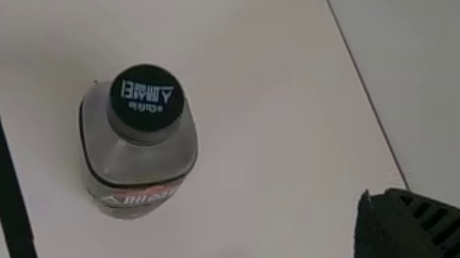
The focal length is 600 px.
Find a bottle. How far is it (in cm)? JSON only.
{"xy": [139, 136], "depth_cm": 30.6}
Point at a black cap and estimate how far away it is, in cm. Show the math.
Position in the image: (145, 91)
Edge pixels: (110, 98), (184, 98)
Apparent size = 184 - 110 = 74 px
Real size ≈ 3.8 cm
Depth = focal length · real size / apparent size = 600 · 3.8 / 74 = 30.8 cm
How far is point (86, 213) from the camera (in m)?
0.447
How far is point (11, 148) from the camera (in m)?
0.450
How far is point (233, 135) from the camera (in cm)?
48.5
